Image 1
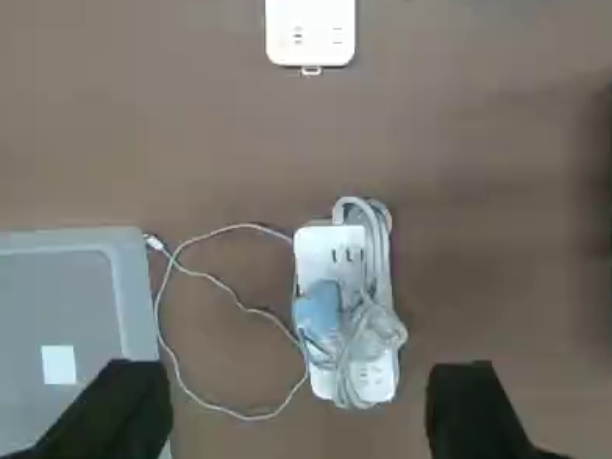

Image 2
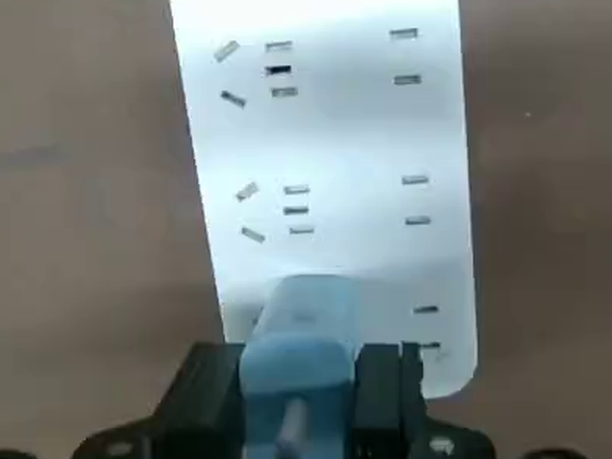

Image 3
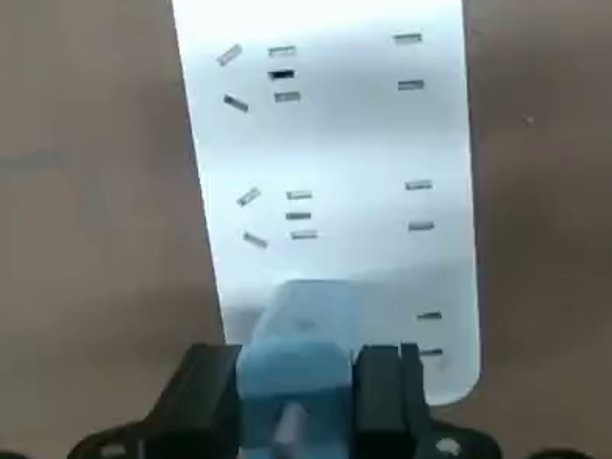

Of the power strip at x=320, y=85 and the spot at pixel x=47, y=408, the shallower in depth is the power strip at x=320, y=85.
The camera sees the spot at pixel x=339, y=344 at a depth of 136 millimetres.
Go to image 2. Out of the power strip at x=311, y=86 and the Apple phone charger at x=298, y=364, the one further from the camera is the power strip.
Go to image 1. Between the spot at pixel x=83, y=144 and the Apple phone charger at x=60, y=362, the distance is 237 millimetres.
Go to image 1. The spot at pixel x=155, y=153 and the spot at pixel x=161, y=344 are 202 millimetres apart.
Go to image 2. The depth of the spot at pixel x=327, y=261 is 186 millimetres.
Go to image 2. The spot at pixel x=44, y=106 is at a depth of 203 millimetres.
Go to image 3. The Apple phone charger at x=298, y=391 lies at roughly 135 millimetres from the camera.
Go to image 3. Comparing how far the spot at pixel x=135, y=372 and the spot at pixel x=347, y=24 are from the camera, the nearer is the spot at pixel x=347, y=24.
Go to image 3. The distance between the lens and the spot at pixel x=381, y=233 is 179 millimetres.
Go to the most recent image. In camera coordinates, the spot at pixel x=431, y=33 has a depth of 161 millimetres.
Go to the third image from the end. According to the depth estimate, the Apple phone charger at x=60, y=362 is 665 millimetres from the camera.
